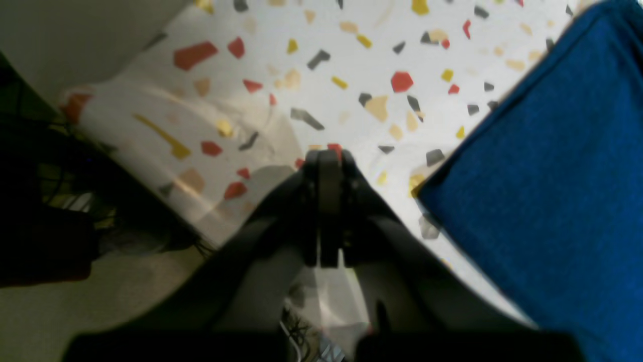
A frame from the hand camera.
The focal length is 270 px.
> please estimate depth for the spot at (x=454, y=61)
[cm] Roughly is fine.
17 cm.
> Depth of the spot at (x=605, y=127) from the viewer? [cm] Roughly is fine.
The camera is 17 cm from the spot at (x=605, y=127).
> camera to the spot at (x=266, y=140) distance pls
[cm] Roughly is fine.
I'd say 14 cm.
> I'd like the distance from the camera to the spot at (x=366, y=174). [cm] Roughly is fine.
Roughly 15 cm from the viewpoint.
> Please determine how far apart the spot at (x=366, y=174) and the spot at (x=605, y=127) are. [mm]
The distance is about 162 mm.
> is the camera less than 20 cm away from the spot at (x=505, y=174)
yes
